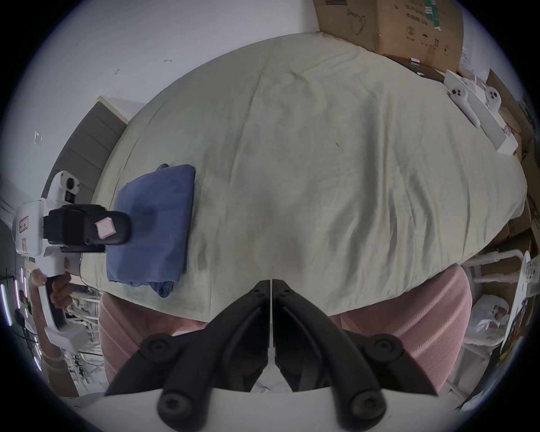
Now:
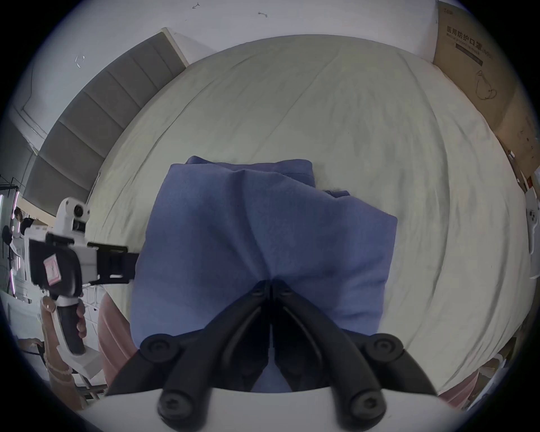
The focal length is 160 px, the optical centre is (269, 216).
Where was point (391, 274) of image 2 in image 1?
[199, 191]
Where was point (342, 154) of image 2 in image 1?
[183, 151]
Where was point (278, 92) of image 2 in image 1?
[167, 130]
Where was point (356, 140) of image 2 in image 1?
[192, 138]
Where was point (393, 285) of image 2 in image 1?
[200, 195]
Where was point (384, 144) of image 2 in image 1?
[206, 130]
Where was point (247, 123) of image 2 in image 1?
[152, 157]
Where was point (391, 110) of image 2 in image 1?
[221, 105]
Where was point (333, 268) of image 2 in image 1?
[165, 197]
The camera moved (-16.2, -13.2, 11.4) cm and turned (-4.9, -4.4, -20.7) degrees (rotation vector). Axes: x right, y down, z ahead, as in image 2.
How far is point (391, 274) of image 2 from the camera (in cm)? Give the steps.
Same point in image 1: (199, 191)
Lens distortion: too large to triangulate
Estimated depth ≈ 10.0 cm
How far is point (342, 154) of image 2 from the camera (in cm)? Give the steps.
Same point in image 1: (183, 151)
Lens distortion: too large to triangulate
Estimated depth ≈ 14.5 cm
